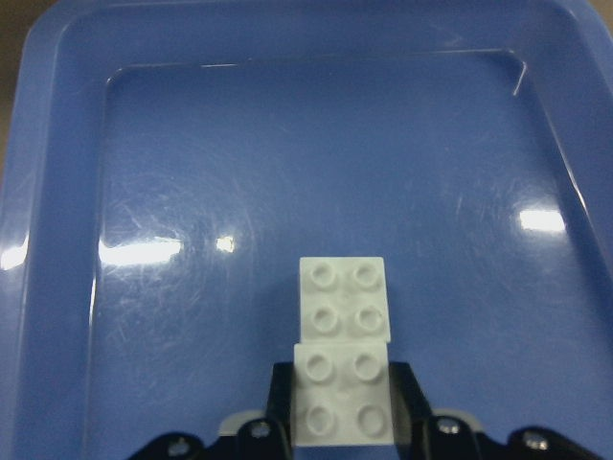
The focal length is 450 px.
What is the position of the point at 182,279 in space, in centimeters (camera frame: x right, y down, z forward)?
(-5.2, 2.0, 18.4)

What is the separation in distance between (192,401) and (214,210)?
0.258 ft

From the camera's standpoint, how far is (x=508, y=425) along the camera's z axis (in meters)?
0.169

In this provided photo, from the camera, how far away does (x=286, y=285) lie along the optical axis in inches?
7.30

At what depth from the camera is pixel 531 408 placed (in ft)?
0.563

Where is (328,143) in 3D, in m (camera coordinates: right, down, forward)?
(0.009, -0.042, 0.214)

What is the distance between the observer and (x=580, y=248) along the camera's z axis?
199 millimetres

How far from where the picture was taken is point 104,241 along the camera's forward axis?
0.617ft

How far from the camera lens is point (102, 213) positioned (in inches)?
7.60

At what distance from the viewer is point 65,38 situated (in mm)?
195

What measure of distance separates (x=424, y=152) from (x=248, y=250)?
0.097m

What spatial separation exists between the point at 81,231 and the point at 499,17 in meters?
0.226

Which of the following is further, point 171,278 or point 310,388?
point 171,278

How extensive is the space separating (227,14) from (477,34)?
0.130m

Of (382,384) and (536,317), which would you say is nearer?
(382,384)

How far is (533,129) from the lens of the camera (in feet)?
0.733

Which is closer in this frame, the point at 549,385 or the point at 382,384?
the point at 382,384
